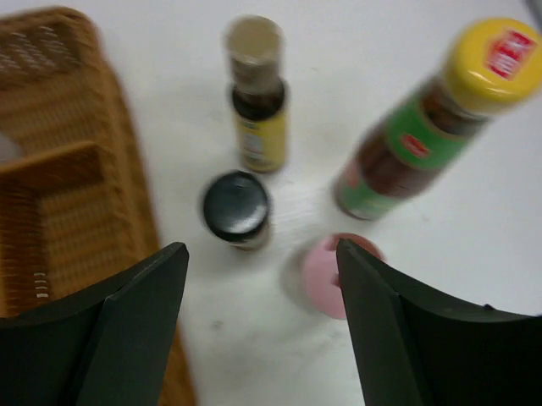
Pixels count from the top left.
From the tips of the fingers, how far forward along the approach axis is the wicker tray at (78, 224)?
Roughly 9.0cm.
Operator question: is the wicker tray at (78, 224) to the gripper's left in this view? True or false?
True.
